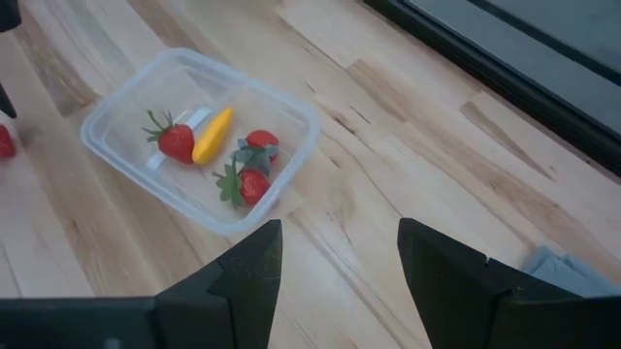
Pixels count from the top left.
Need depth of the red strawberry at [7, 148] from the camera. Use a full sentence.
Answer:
Judging by eye, the red strawberry at [7, 148] is 29.9 cm from the camera.
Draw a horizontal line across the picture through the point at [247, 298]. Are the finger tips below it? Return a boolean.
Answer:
False.
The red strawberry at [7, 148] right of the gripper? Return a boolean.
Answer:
False
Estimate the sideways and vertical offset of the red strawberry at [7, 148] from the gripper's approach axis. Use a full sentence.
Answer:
In the gripper's frame, pointing the fingers straight at the red strawberry at [7, 148] calls for a shift of 30.2 cm to the left and 2.4 cm down.
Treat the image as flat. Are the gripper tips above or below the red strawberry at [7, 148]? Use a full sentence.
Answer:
The gripper tips appear below the red strawberry at [7, 148] in the image.
